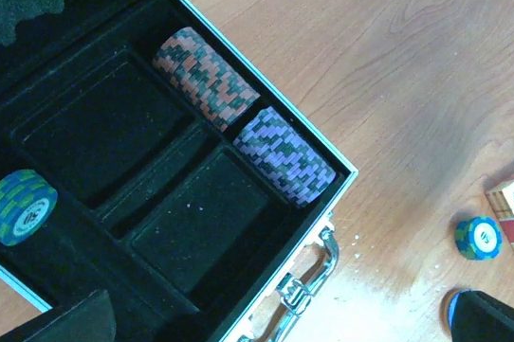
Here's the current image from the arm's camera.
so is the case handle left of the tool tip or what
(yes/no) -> no
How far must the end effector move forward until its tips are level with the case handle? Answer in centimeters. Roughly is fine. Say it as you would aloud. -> thirteen centimetres
